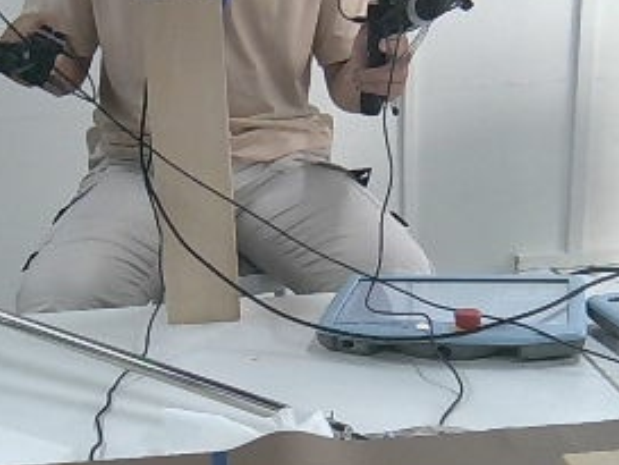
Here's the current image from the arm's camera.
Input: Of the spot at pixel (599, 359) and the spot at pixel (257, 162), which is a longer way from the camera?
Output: the spot at pixel (257, 162)
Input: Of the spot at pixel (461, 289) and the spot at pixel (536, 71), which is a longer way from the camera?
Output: the spot at pixel (536, 71)
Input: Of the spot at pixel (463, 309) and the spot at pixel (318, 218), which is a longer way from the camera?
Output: the spot at pixel (318, 218)
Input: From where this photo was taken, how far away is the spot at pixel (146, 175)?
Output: 130 centimeters
